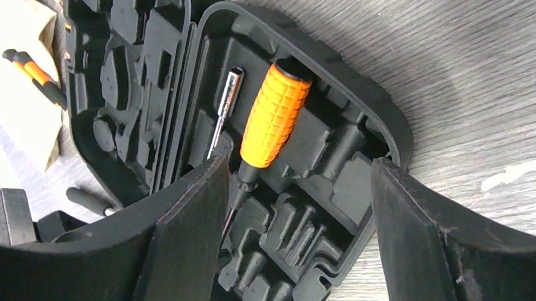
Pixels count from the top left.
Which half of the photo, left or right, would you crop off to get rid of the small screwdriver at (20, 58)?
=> left
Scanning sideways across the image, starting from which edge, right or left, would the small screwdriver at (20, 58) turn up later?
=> right
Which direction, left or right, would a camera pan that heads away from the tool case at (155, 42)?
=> right
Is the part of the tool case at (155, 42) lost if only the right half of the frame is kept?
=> yes
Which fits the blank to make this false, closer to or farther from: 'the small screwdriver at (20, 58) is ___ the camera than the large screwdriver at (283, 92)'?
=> closer to
